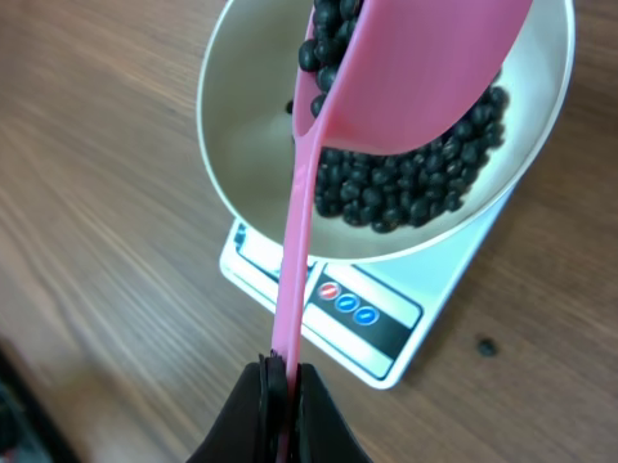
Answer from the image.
Q1. Could you estimate how far pixel (502,79) is from the camera? In cm, please. No need to be exact.
A1. Its depth is about 21 cm.

Q2. Determine the distance from pixel (89,410) to pixel (274,207). In cm, please. No need to be exact.
A2. approx 32 cm

Q3. What's the depth to pixel (89,410)? In cm, please. No need to be exact.
A3. Around 40 cm.

